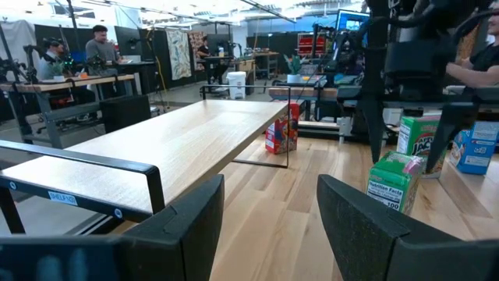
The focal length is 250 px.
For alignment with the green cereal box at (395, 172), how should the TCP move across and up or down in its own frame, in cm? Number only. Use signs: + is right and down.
14.6, 6.8
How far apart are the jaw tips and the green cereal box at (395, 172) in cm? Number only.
22.0
